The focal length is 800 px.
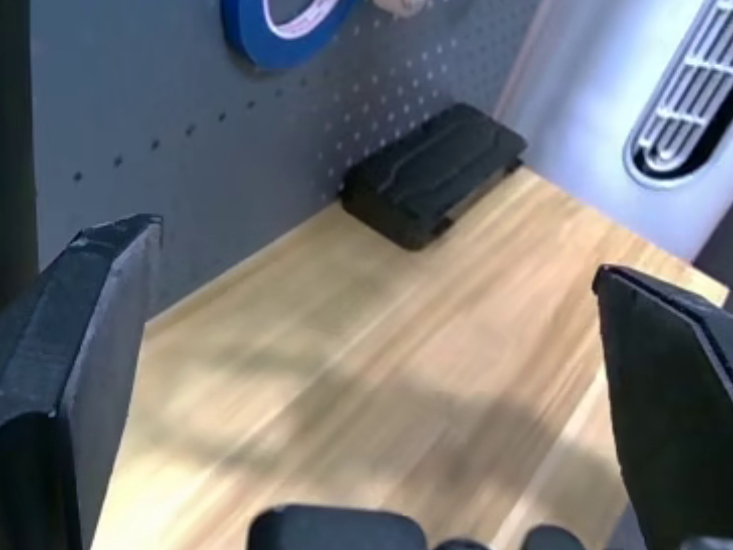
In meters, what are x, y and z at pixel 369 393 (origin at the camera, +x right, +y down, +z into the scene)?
(0.000, 0.074, 0.505)

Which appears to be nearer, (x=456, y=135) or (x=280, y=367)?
(x=280, y=367)

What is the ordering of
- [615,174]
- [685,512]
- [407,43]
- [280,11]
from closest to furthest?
[685,512] → [280,11] → [407,43] → [615,174]

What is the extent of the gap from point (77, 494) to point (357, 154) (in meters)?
0.549

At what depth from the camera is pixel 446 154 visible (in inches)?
26.95

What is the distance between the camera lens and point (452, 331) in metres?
0.568

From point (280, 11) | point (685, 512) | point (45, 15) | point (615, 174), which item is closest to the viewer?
point (685, 512)

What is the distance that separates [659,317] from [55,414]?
0.077 meters

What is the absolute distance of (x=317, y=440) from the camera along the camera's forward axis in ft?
1.533

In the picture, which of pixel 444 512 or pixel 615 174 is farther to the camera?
pixel 615 174

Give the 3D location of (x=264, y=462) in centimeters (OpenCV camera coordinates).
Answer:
(-5.8, 10.5, 44.8)

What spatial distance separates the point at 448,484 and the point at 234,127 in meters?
0.240

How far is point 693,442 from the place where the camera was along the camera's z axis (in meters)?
0.099

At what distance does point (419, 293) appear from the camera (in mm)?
590

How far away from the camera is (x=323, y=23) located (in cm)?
44.0

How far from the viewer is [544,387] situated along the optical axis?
21.50 inches

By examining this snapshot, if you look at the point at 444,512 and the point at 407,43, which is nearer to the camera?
the point at 444,512

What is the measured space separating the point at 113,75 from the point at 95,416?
0.286 metres

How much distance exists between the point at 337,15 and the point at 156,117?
0.128 metres

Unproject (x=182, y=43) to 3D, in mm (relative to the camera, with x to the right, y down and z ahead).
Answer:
(-89, -111, 371)

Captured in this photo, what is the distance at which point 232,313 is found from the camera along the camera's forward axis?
1.741ft

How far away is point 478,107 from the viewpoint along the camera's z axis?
0.825m

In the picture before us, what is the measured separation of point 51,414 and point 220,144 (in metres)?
0.383
